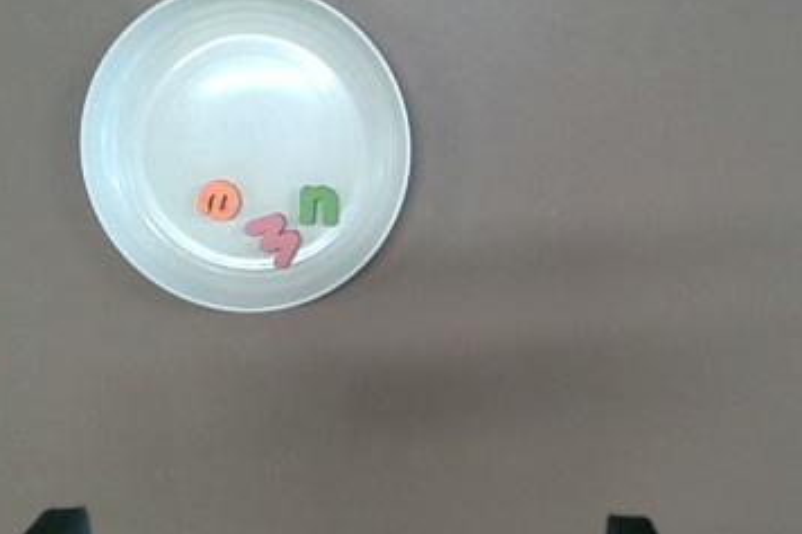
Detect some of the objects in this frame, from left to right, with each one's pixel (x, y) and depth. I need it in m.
- orange button: [217, 199]; 0.540 m
- green letter n: [314, 199]; 0.541 m

